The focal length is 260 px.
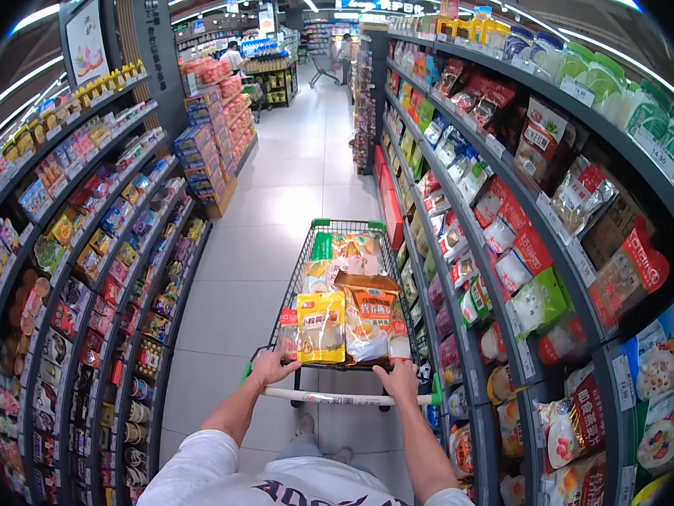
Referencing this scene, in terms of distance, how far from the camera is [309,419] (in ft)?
4.14

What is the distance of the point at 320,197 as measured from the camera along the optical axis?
2.63 meters

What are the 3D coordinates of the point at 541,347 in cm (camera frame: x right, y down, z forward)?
(53.3, 23.6, 48.2)

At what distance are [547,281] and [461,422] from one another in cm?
74.6

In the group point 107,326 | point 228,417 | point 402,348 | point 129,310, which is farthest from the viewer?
point 129,310

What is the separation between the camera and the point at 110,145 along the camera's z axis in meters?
0.93

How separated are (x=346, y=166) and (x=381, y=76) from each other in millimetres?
1181

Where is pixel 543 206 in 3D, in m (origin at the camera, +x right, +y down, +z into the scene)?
(0.467, -0.112, 0.444)

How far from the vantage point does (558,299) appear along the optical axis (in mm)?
431

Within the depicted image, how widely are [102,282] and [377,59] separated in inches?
104.47

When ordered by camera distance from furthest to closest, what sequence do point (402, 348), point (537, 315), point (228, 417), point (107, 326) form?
point (107, 326)
point (402, 348)
point (537, 315)
point (228, 417)

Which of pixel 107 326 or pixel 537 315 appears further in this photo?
pixel 107 326

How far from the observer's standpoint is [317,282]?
0.99 metres

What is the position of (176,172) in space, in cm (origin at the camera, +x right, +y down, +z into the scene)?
(-132.8, -68.8, 178.9)

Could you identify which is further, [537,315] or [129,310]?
[129,310]

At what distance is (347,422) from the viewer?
51.05 inches

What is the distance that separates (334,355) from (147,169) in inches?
71.74

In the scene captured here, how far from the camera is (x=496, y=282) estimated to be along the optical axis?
0.65 m

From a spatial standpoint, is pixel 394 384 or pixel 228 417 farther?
pixel 394 384

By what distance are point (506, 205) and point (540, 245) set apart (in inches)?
8.32

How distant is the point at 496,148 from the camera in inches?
23.56

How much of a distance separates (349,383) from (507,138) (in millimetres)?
1445

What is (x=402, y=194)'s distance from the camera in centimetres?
176.0
